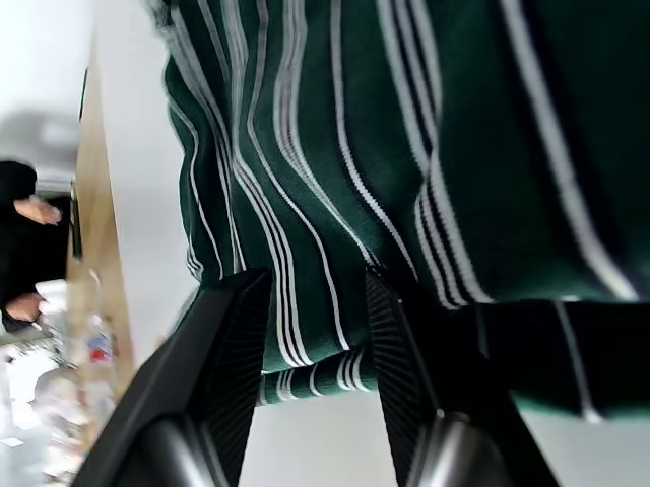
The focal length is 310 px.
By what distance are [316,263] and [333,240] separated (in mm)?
11

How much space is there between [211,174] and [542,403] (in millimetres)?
192

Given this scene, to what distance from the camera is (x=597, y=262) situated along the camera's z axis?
6.1cm

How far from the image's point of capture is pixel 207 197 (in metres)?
0.194

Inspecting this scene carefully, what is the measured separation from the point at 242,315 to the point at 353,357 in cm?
4.1

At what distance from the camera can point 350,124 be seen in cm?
9.0

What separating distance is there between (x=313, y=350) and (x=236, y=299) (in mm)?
45

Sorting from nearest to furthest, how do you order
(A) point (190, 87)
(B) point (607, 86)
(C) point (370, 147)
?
(B) point (607, 86), (C) point (370, 147), (A) point (190, 87)

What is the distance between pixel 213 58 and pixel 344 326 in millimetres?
176

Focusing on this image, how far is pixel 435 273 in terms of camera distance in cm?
7.6

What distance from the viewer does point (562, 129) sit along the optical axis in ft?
0.202

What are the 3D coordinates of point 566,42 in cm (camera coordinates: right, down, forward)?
(4.7, -4.3, 5.9)

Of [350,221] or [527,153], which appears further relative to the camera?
[350,221]

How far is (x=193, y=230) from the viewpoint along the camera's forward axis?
0.209 meters

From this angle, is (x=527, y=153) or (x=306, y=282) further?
(x=306, y=282)

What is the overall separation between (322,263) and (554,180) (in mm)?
67

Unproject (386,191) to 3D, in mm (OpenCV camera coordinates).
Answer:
(17, -20, 88)

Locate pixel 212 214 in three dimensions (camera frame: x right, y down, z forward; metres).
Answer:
(-0.071, -0.028, 0.190)

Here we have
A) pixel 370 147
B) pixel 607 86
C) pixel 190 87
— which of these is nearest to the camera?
pixel 607 86

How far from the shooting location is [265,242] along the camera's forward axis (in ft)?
0.439

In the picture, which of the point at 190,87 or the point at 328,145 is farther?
the point at 190,87

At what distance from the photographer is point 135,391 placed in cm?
5.9

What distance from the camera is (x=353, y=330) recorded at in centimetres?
9.5
